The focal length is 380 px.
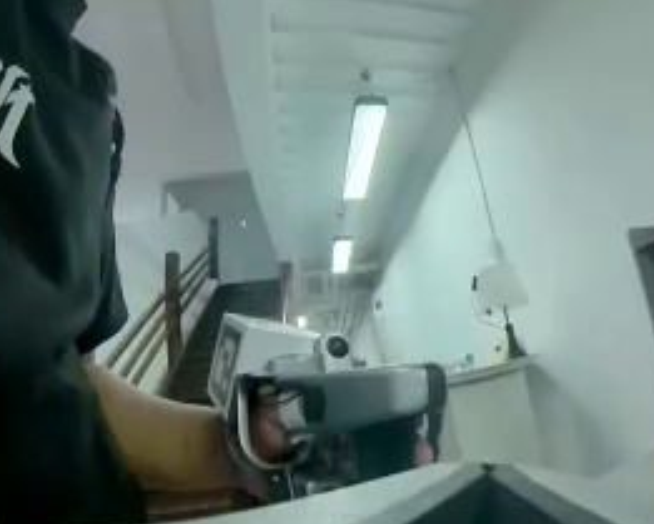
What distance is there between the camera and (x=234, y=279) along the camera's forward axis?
5.91 meters

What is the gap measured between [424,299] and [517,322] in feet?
4.55

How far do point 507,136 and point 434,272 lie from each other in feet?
4.41

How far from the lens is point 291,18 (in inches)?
79.82

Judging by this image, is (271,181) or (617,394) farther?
(271,181)

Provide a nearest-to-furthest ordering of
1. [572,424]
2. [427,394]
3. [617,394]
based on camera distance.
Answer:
[427,394]
[617,394]
[572,424]

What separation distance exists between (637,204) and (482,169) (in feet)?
3.73

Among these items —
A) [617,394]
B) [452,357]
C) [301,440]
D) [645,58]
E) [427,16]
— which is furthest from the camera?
[452,357]

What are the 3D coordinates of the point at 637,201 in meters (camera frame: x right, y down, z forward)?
(0.905, -0.198, 0.863)

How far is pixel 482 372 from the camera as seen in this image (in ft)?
3.71

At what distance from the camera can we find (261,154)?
2927 millimetres

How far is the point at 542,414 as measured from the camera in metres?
1.49

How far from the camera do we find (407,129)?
116.94 inches

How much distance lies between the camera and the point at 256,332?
283 mm

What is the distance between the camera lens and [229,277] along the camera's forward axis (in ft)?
19.45

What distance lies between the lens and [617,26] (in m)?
0.85

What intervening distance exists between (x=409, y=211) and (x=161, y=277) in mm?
3438

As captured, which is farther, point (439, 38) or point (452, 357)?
point (452, 357)

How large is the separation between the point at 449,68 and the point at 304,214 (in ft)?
8.26

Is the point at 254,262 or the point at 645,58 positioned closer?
the point at 645,58

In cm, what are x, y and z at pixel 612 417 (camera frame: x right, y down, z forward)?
(96.4, 57.8, 101.2)

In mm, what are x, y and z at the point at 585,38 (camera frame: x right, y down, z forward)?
(842, -839, 1023)

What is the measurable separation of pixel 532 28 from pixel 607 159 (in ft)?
2.62
